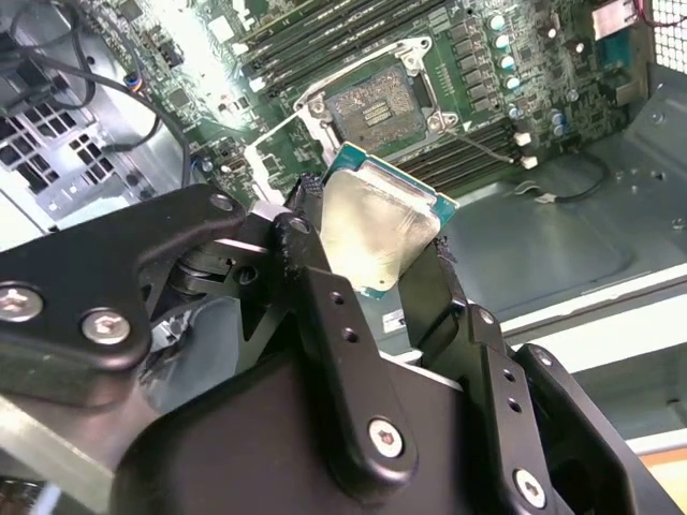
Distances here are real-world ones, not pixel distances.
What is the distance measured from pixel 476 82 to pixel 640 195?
4.96 inches

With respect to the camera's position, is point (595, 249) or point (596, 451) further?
point (595, 249)

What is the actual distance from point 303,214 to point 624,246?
0.201m

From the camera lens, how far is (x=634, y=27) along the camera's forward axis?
0.826 ft

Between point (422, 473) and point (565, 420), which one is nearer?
point (422, 473)

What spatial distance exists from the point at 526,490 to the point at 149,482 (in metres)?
0.055

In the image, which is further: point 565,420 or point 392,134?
point 392,134

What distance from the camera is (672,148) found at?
22.8 cm

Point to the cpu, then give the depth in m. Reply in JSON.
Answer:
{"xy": [379, 227], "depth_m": 0.145}

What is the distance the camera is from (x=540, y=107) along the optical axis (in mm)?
301

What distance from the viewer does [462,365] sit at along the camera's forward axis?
4.02 inches

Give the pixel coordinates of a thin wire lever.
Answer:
[479,143]

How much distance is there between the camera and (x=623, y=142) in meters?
0.267

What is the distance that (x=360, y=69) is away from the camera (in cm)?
28.6

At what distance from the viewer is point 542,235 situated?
0.902 ft

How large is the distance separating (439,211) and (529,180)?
209mm

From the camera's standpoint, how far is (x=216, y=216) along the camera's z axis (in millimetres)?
97

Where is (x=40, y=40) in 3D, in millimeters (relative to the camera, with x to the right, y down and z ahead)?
(-198, -141, 276)

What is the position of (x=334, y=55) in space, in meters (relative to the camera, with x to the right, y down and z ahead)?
(-0.005, -0.133, 0.282)
